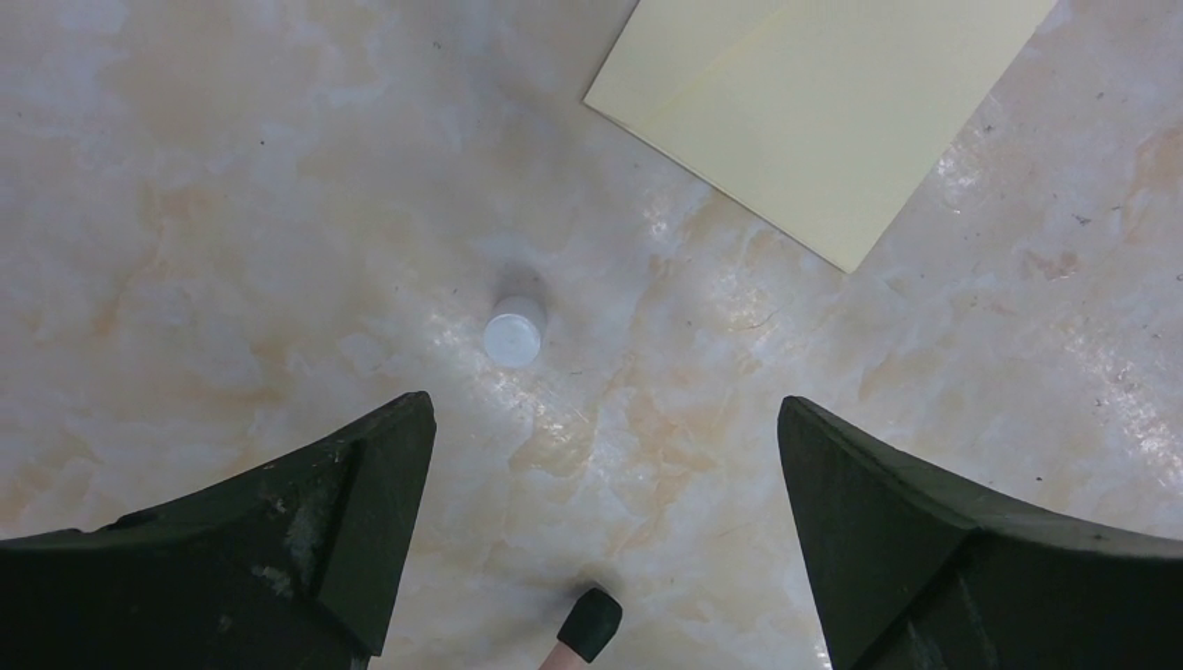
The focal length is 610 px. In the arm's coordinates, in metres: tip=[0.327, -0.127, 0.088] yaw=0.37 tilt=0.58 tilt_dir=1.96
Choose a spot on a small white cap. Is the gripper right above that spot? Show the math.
Small white cap: at (515, 327)
Where the gripper would land: (604, 330)
Gap right in the image ~ -0.029 m
Gap up in the image ~ 0.007 m
Image right, in the arm's axes = (cos(yaw), sin(yaw)) = (cos(0.37), sin(0.37)) = (0.932, 0.362)
Image up, in the arm's axes = (-sin(yaw), cos(yaw)) = (-0.362, 0.932)
Move = gap right * image right + gap up * image up = -0.029 * (0.932, 0.362) + 0.007 * (-0.362, 0.932) = (-0.030, -0.004) m
Goal = tip + move = (0.327, -0.127) + (-0.030, -0.004) = (0.297, -0.131) m
Length of the move = sqrt((-0.030)**2 + (-0.004)**2) = 0.030 m
Lined up (within 0.02 m)? 0.030 >= 0.02, so no
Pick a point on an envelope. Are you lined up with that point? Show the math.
Envelope: at (807, 98)
Where the gripper would land: (604, 330)
Gap right in the image ~ 0.065 m
Gap up in the image ~ 0.079 m
Image right, in the arm's axes = (cos(yaw), sin(yaw)) = (cos(0.37), sin(0.37)) = (0.932, 0.362)
Image up, in the arm's axes = (-sin(yaw), cos(yaw)) = (-0.362, 0.932)
Move = gap right * image right + gap up * image up = 0.065 * (0.932, 0.362) + 0.079 * (-0.362, 0.932) = (0.032, 0.097) m
Goal = tip + move = (0.327, -0.127) + (0.032, 0.097) = (0.359, -0.030) m
Length of the move = sqrt(0.032**2 + 0.097**2) = 0.102 m
Lined up (within 0.02 m)? 0.102 >= 0.02, so no
